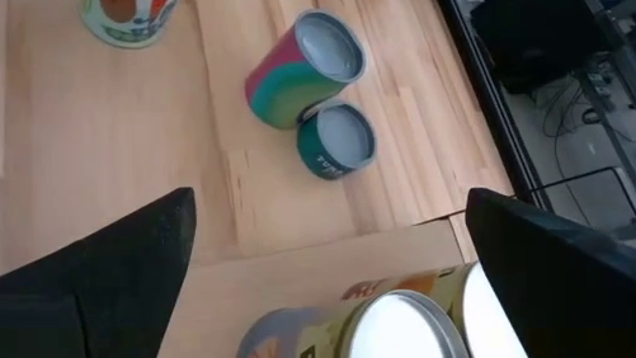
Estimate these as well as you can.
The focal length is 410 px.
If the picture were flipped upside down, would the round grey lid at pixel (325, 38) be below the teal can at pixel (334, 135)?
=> yes
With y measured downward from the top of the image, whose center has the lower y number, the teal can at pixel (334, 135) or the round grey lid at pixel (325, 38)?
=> the round grey lid
